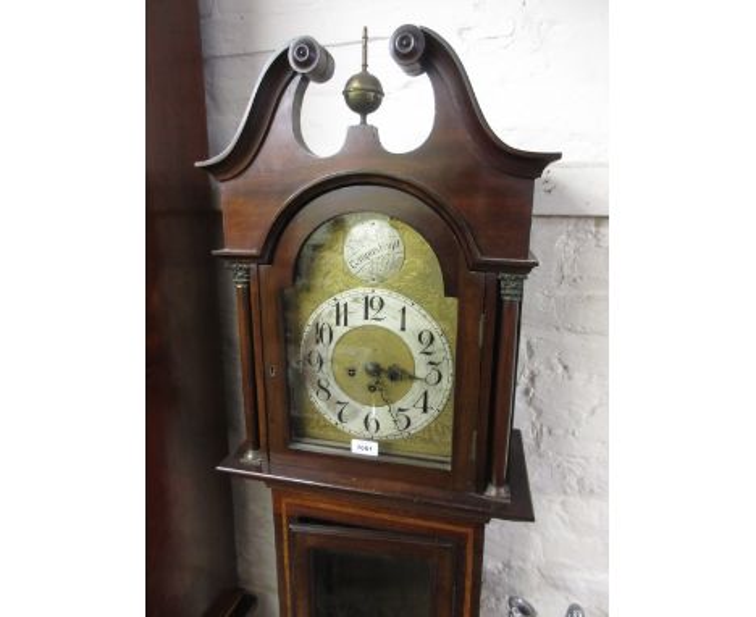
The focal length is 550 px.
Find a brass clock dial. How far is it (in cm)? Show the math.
Position in the image: (372, 341)
Endpoints: (356, 215), (385, 454)
Size in pixels = sqrt((385 - 356)^2 + (454 - 215)^2) = 241 px
Actual size: about 37.0 cm
Distance = focal length * actual size / size in pixels = 550 * 37.0 / 241 = 84.4 cm
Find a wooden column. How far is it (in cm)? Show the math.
Position in the image: (504, 381)
Endpoints: (496, 496), (512, 273)
Size in pixels = sqrt((512 - 496)^2 + (496 - 273)^2) = 224 px
Actual size: about 31.8 cm
Distance = focal length * actual size / size in pixels = 550 * 31.8 / 224 = 78.1 cm
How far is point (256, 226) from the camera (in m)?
0.827
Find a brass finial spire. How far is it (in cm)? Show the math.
Position in the image: (364, 88)
Endpoints: (362, 123), (364, 26)
Size in pixels = sqrt((364 - 362)^2 + (123 - 26)^2) = 97 px
Actual size: about 13.4 cm
Distance = focal length * actual size / size in pixels = 550 * 13.4 / 97 = 76.0 cm
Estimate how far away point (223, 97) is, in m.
1.102
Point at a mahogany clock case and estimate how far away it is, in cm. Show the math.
Position in the image: (446, 215)
Endpoints: (320, 46), (432, 506)
Size in pixels = sqrt((432 - 320)^2 + (506 - 46)^2) = 473 px
Actual size: about 68.3 cm
Distance = focal length * actual size / size in pixels = 550 * 68.3 / 473 = 79.4 cm
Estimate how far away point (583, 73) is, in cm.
91.8
